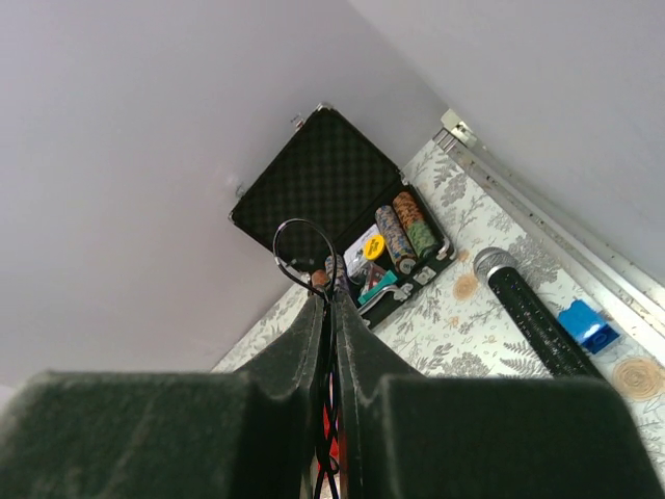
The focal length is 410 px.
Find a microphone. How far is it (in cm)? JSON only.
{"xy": [562, 356], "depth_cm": 40.2}
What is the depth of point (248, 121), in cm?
75.4
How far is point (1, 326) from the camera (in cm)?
92.2
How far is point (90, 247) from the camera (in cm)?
84.4
